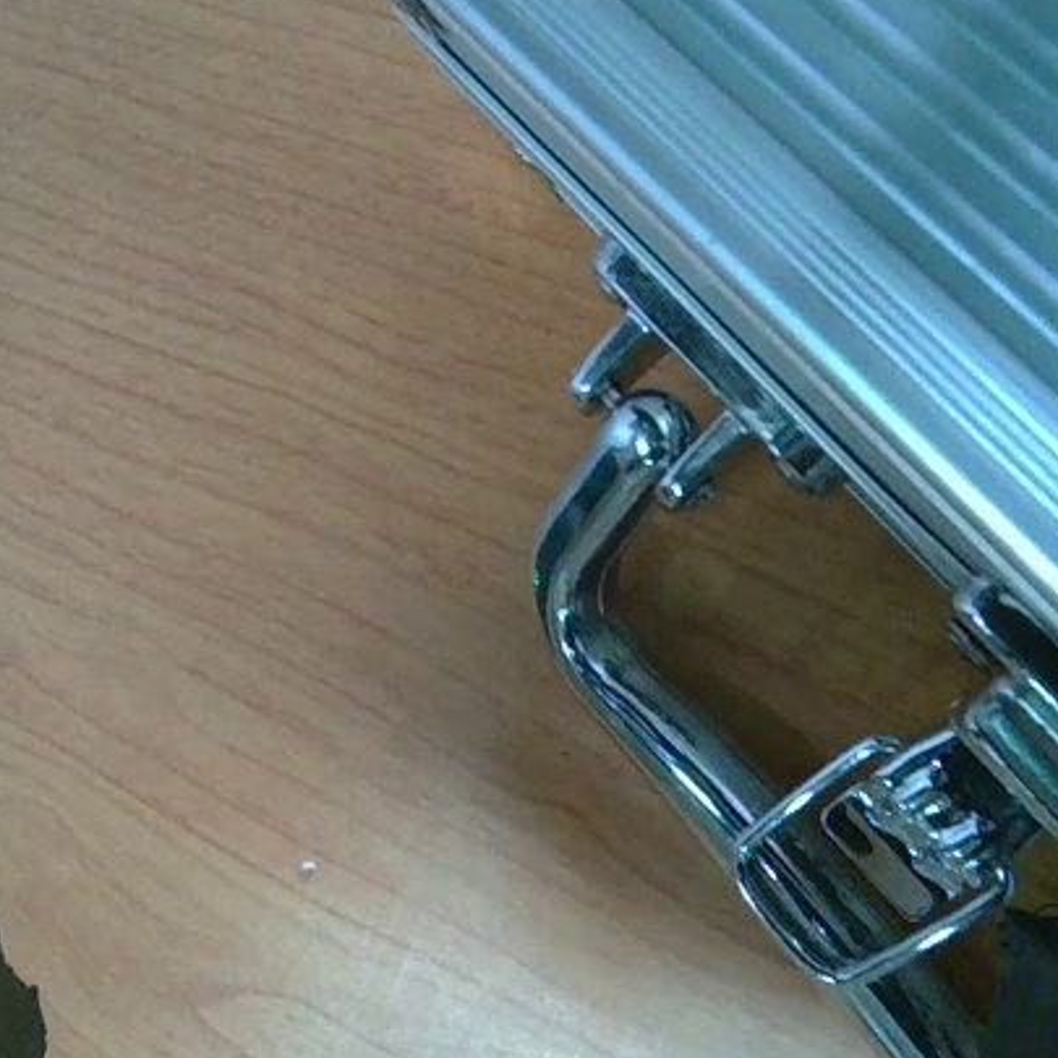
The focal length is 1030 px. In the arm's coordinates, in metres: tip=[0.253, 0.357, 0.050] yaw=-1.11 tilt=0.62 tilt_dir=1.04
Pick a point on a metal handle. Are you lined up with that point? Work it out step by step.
Metal handle: pixel (913, 1014)
Going straight down, the gripper lands at: (621, 886)
Offset right in the image ≈ 0.036 m
Offset up in the image ≈ -0.011 m
Image right, in the arm's axes = (cos(yaw), sin(yaw)) = (cos(-1.11), sin(-1.11)) = (0.445, -0.896)
Image up, in the arm's axes = (-sin(yaw), cos(yaw)) = (0.896, 0.445)
Move = offset right × image right + offset up × image up = 0.036 × (0.445, -0.896) + (-0.011) × (0.896, 0.445) = (0.006, -0.037) m
Target = tip + move = (0.253, 0.357) + (0.006, -0.037) = (0.259, 0.320) m
Length of the move = √(0.006² + (-0.037)²) = 0.037 m
Lined up (within 0.02 m)? 0.037 ≥ 0.02, so no
